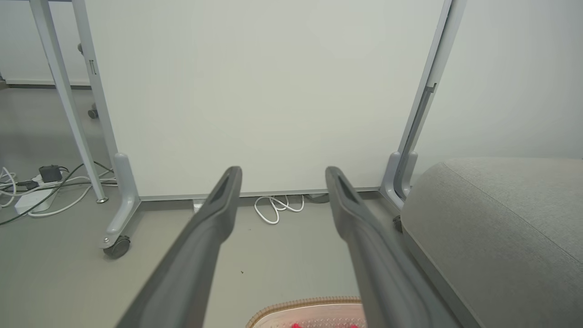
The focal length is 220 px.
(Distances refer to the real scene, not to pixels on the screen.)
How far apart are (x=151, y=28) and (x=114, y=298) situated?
0.68 m

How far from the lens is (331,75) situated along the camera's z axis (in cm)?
68.1

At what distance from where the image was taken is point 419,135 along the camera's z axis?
0.85 m

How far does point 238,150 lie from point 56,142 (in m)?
1.21

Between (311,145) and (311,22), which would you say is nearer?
(311,22)

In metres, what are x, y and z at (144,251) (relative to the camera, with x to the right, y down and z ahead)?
(-0.443, 0.281, 0.652)

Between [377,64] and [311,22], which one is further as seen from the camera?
[377,64]

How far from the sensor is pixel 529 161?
0.58m

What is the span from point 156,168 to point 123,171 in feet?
0.33

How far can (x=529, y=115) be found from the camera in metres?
0.87

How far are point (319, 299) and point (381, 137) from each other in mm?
603

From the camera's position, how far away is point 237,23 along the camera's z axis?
0.57 m

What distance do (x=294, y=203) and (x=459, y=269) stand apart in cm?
56.7

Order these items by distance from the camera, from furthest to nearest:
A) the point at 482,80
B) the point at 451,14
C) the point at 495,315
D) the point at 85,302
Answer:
the point at 482,80 → the point at 451,14 → the point at 85,302 → the point at 495,315

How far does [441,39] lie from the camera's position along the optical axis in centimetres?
69.6

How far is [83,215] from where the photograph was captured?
2.480 feet

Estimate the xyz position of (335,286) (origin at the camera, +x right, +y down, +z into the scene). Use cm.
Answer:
(12.2, 35.3, 60.3)

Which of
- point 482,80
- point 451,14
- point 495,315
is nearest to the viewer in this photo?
point 495,315

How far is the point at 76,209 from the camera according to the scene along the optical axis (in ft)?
2.56

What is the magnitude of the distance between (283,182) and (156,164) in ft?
1.42

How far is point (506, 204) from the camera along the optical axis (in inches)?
16.48

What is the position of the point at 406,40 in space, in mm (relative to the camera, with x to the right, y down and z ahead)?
(354, -362, 670)

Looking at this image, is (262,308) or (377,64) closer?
(262,308)
